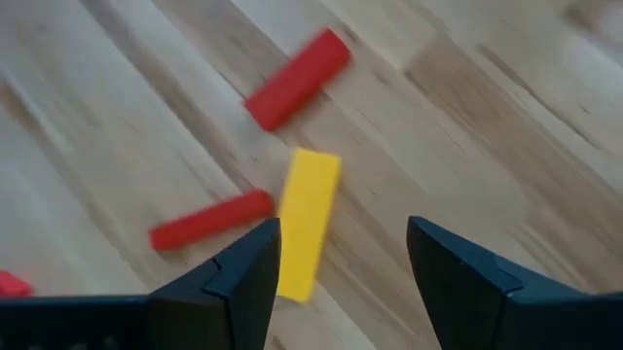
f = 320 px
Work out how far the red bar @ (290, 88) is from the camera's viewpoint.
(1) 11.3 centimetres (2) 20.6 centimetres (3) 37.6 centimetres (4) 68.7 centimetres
(2) 20.6 centimetres
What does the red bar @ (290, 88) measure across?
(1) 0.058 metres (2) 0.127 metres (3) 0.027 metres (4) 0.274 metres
(3) 0.027 metres
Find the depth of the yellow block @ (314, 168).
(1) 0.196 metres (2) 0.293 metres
(1) 0.196 metres
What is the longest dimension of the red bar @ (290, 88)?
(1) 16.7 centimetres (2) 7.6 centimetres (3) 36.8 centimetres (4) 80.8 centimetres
(2) 7.6 centimetres
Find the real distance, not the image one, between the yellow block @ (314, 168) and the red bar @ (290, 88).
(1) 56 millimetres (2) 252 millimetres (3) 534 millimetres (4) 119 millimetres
(1) 56 millimetres
